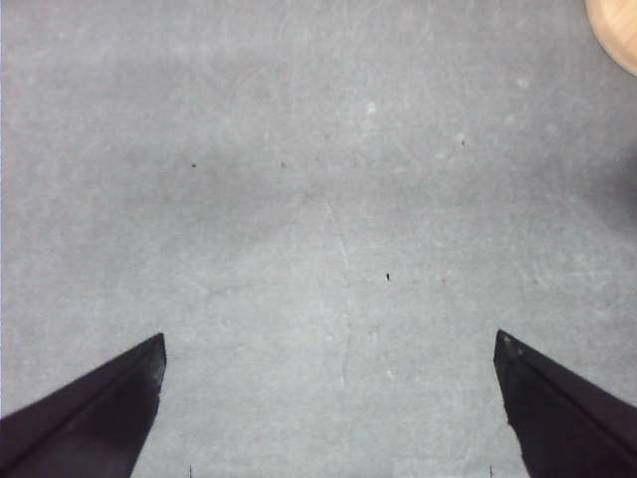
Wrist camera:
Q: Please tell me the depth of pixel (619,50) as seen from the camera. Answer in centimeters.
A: about 36.6 centimeters
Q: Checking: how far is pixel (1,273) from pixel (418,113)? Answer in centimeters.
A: about 36.0 centimeters
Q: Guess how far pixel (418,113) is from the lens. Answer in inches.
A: about 14.7 inches
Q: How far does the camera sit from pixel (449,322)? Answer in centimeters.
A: about 35.0 centimeters
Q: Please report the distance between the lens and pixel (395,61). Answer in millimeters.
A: about 379 millimeters
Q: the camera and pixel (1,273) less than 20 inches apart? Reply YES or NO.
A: YES
